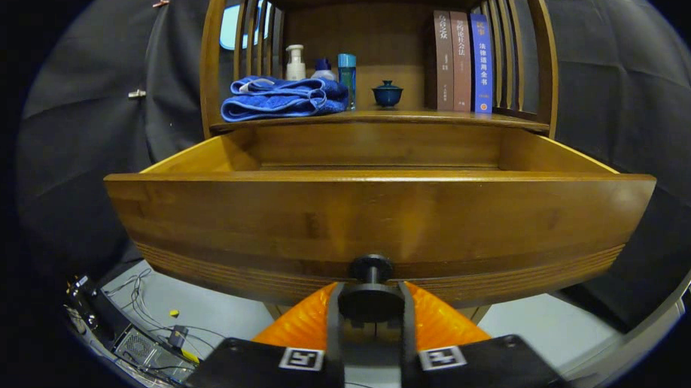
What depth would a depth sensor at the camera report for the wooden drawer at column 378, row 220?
5.5 in
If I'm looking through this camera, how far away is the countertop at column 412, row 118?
11.8 in
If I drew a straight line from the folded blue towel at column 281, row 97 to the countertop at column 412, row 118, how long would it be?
7.4 in
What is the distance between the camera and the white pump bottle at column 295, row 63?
18.8 in
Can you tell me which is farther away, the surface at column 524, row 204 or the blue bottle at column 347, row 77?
the blue bottle at column 347, row 77
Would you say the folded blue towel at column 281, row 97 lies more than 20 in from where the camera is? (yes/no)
no
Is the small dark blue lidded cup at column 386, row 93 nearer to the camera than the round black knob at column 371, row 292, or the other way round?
the round black knob
